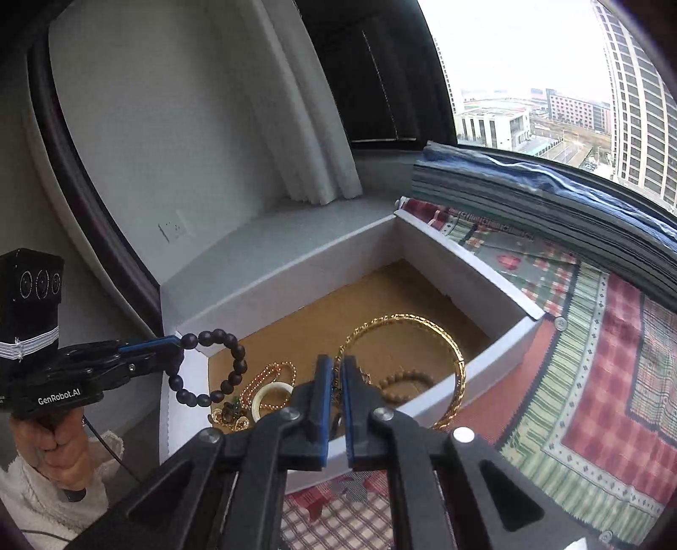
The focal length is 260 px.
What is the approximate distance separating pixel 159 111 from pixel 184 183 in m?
0.32

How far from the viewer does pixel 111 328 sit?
0.73 metres

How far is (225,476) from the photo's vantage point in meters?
0.06

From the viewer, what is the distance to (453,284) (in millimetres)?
371

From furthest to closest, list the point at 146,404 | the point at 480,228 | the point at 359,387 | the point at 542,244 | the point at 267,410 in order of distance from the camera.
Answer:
the point at 146,404
the point at 480,228
the point at 542,244
the point at 267,410
the point at 359,387

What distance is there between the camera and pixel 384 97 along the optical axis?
0.65m

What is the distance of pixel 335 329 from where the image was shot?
435 mm

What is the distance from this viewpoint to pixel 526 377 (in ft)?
0.87

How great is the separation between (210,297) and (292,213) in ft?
1.38

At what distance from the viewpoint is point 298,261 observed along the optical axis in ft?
1.44

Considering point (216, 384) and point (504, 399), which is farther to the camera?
point (216, 384)

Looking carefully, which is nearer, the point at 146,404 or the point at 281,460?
the point at 281,460

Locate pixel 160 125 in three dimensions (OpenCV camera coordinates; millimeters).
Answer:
(-629, -606, 640)

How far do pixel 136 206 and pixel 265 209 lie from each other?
54.4cm

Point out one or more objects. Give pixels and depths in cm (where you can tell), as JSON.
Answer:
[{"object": "gold chain bangle", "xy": [406, 326]}, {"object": "box", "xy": [466, 262], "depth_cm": 31.4}, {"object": "brown bead bracelet", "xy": [404, 383]}]

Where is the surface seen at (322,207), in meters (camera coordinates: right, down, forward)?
(-0.041, -0.289, 0.849)

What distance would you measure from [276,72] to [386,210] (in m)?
0.55

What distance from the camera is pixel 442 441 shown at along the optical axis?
68 mm
